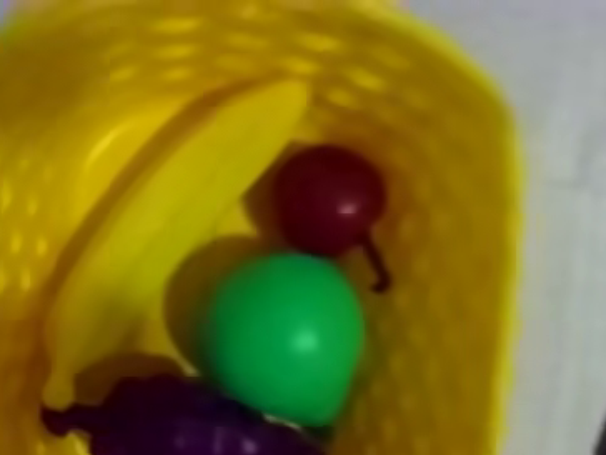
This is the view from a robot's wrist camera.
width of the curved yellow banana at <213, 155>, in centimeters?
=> Around 3.8 centimeters across.
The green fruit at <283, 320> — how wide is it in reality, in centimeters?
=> Something like 6.2 centimeters.
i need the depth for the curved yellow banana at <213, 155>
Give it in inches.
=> I'd estimate 10.1 inches.
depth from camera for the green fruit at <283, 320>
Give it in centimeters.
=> Close to 24.1 centimeters.
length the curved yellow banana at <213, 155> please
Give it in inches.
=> I'd put the curved yellow banana at <213, 155> at 5.7 inches.
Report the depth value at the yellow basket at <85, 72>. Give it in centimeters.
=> Maybe 21.6 centimeters.
